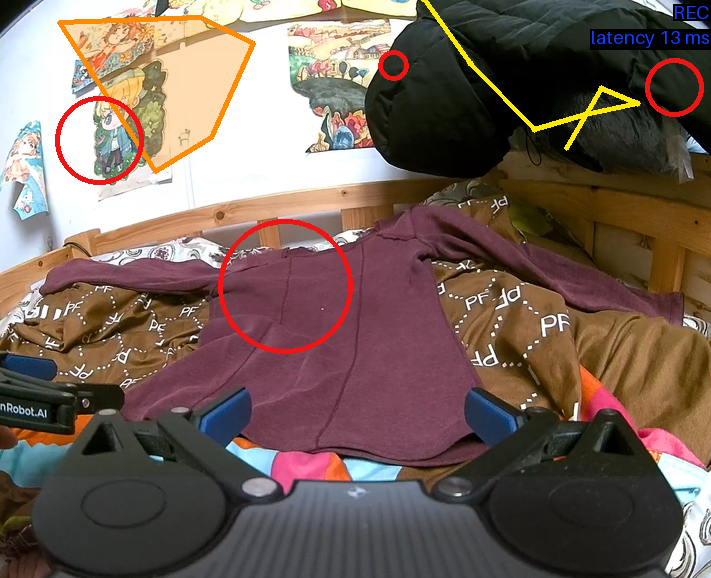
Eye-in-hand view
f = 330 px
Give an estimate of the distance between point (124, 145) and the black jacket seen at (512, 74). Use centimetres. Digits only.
87.2
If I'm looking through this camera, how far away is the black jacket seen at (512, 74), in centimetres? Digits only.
34.6
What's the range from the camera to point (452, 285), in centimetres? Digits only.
43.0
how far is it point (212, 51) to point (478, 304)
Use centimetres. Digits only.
82.8
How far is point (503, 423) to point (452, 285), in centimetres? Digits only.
35.0
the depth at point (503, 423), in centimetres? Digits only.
9.4
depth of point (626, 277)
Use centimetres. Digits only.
36.8
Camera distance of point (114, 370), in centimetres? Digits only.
37.1
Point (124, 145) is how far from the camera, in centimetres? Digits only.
65.6
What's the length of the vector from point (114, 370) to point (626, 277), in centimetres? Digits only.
74.6
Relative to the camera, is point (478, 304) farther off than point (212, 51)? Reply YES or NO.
NO.
